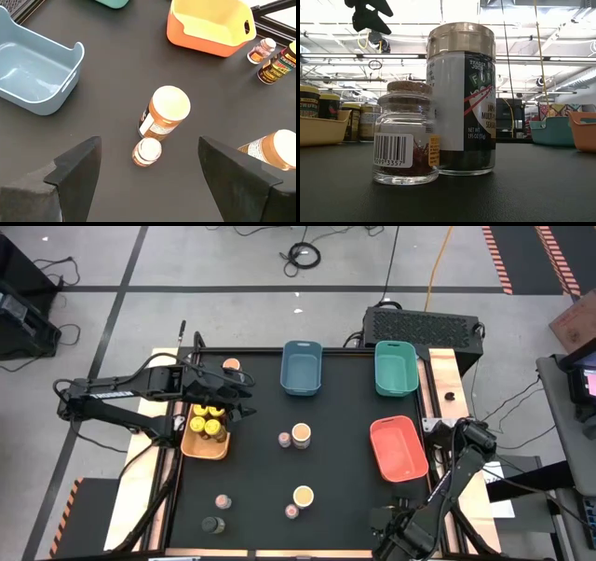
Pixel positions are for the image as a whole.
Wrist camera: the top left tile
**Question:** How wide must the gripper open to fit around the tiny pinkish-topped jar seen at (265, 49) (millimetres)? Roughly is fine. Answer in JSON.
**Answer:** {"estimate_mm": 40}

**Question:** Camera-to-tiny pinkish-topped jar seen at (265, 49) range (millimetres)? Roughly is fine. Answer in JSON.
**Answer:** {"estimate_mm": 495}

